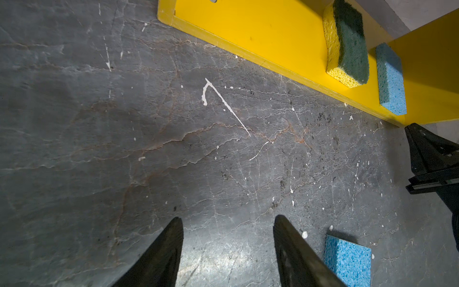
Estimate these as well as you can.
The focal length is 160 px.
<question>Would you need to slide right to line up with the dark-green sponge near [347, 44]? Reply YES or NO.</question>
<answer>YES</answer>
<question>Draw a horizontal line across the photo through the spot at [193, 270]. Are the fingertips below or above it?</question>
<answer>In the photo, the fingertips are above the spot at [193, 270].</answer>
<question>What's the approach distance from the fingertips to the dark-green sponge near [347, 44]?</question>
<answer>About 0.188 m, forward only.</answer>
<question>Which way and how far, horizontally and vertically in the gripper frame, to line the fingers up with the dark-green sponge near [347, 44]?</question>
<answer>It's 0.163 m right and 0.095 m up in the gripper's frame.</answer>
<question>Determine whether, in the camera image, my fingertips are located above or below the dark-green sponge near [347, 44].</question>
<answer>The fingertips appear below the dark-green sponge near [347, 44] in the camera image.</answer>
